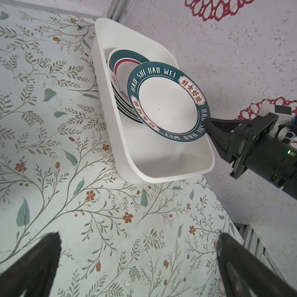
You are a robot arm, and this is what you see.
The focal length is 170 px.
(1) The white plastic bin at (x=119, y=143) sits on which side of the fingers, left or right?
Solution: left
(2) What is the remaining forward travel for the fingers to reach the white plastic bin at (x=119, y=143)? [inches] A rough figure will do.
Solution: ~7in
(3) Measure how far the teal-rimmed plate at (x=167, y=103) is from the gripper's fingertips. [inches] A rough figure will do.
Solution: ~11in
